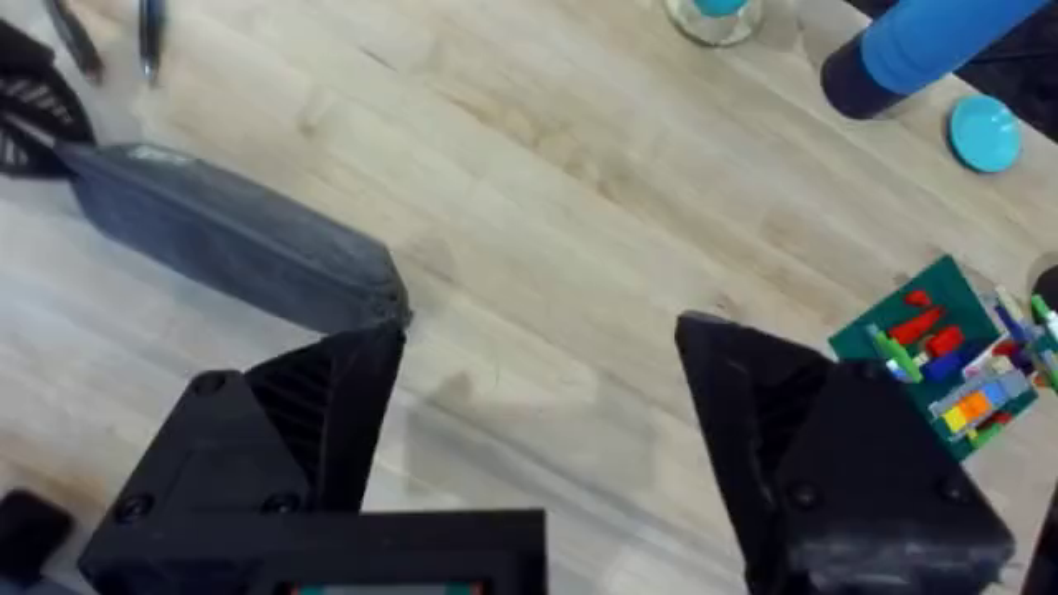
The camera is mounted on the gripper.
grip width for the bag = 3.2 inches
the bag depth (from camera) = 15.1 inches
